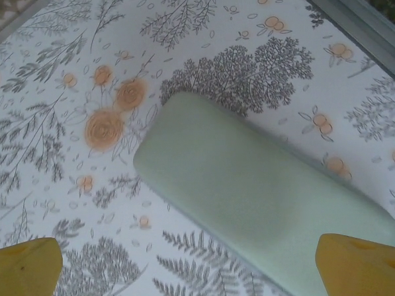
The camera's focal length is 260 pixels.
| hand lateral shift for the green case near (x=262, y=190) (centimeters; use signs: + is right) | 4.7 |
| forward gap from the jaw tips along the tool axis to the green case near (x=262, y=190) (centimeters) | 6.2 |
